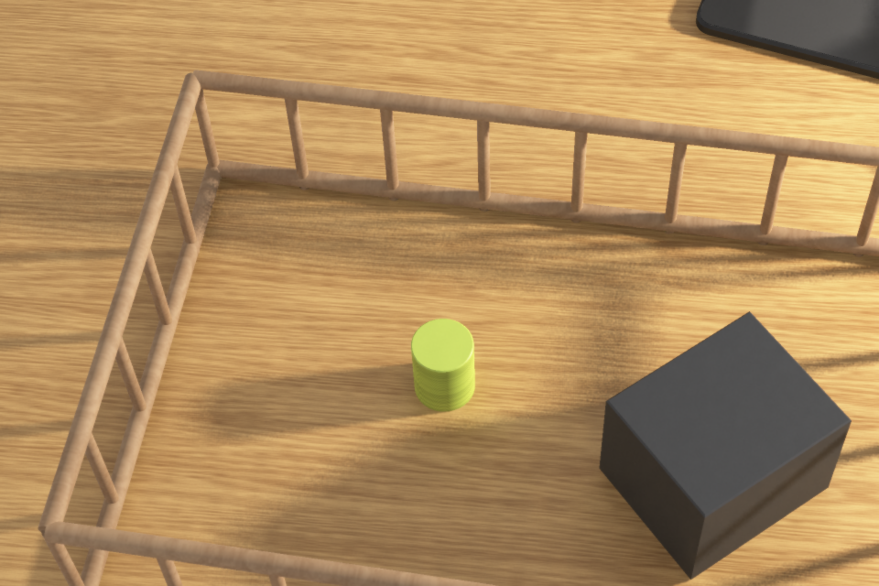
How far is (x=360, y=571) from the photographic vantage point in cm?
69.7

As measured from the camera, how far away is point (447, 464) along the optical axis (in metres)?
0.815

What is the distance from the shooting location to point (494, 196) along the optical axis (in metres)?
0.887

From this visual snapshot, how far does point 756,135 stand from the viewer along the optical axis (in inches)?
31.95

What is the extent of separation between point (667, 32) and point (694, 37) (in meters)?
0.016

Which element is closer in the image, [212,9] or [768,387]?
[768,387]

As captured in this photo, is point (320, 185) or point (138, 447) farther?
point (320, 185)

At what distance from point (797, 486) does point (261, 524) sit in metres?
0.247

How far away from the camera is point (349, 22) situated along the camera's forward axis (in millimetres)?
969

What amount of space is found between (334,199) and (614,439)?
0.721 feet

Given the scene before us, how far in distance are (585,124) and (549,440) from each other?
152mm

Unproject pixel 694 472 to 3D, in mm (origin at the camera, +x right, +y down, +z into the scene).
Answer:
(109, 77, 735)

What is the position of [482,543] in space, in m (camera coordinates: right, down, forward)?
(0.020, 0.115, 0.792)

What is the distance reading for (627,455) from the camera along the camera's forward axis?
2.517 feet

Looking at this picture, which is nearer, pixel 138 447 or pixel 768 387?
pixel 768 387

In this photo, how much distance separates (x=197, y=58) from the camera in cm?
95.8

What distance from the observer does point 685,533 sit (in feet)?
2.472
